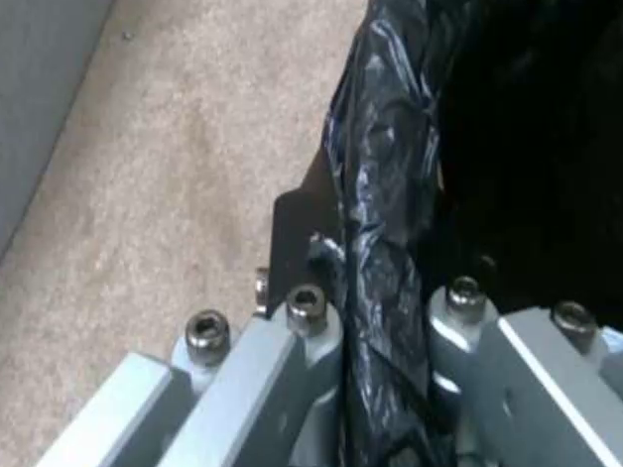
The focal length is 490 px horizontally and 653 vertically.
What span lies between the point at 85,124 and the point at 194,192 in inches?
6.27

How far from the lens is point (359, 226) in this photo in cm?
10.8

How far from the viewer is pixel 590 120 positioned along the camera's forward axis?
238 millimetres

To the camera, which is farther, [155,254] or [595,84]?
[155,254]

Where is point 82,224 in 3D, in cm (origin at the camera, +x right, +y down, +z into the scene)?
(-22.9, -0.7, 47.4)

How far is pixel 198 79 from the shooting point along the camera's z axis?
52.6cm

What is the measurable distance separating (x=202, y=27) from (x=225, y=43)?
0.039 metres

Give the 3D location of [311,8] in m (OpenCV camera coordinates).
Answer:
(0.000, -0.194, 0.544)

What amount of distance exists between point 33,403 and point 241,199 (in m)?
0.225

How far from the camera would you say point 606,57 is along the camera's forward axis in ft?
0.730

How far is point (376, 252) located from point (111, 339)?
1.241 feet

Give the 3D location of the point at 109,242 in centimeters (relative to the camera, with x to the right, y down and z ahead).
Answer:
(-19.6, 0.6, 46.2)

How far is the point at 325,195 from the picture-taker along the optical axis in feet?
0.426

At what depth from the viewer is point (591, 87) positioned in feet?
0.759

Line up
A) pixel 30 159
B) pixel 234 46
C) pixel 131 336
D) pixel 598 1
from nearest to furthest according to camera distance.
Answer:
1. pixel 598 1
2. pixel 131 336
3. pixel 30 159
4. pixel 234 46

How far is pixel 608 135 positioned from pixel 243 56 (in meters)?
0.384

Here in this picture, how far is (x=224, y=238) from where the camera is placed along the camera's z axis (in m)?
0.448

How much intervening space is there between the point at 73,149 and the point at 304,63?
26.0cm

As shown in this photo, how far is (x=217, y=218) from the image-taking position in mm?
457

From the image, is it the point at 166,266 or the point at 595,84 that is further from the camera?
the point at 166,266

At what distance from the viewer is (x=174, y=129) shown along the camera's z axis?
50.4cm

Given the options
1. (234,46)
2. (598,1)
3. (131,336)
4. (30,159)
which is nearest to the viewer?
(598,1)

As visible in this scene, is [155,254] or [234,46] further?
[234,46]
